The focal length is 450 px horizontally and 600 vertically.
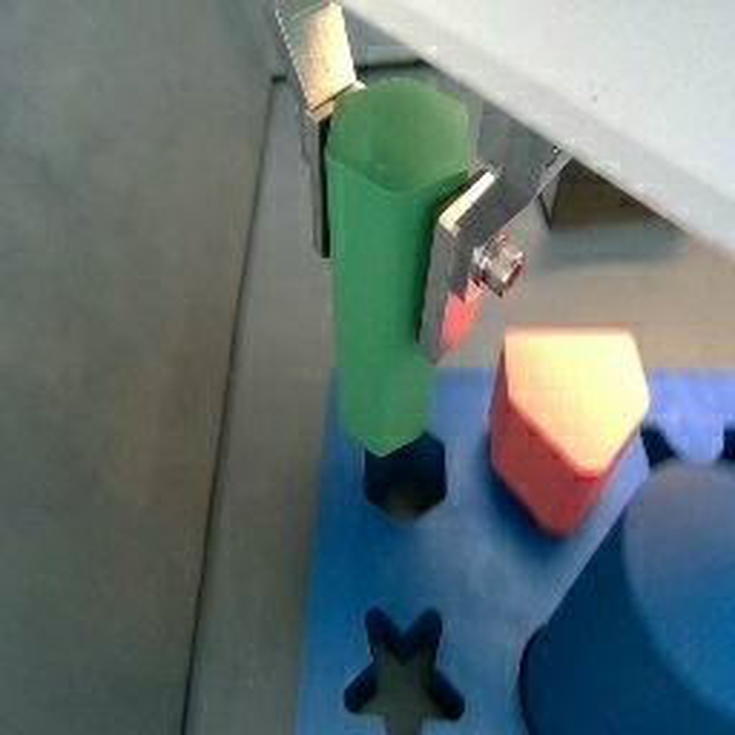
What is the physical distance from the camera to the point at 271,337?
0.335 metres

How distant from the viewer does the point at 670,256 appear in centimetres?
34.3

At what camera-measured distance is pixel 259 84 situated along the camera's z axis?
1.559 feet

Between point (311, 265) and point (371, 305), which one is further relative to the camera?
point (311, 265)

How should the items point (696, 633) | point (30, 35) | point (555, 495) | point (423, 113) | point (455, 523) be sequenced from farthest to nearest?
point (30, 35)
point (455, 523)
point (555, 495)
point (423, 113)
point (696, 633)

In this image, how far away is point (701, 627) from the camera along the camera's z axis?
88mm

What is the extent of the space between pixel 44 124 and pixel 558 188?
0.354 meters

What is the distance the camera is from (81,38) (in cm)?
31.8

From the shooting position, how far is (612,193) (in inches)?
13.59

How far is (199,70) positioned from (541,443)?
15.33 inches

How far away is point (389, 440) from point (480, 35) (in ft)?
0.411

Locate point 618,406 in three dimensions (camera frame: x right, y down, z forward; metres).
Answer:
(0.099, 0.010, 0.170)

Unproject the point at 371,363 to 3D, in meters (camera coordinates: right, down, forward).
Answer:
(0.005, -0.002, 0.156)

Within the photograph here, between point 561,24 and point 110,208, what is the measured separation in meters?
0.293

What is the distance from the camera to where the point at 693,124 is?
5.8 centimetres

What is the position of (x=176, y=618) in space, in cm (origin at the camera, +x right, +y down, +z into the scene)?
(-9.4, 9.6, 22.9)

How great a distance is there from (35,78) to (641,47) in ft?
1.118

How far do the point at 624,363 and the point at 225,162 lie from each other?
33.3cm

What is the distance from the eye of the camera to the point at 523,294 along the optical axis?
0.336 meters

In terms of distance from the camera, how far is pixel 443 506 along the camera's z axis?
211mm

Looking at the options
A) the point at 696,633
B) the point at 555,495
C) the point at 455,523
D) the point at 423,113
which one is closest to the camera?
the point at 696,633

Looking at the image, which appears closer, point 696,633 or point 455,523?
point 696,633

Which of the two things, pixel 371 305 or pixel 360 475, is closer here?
pixel 371 305
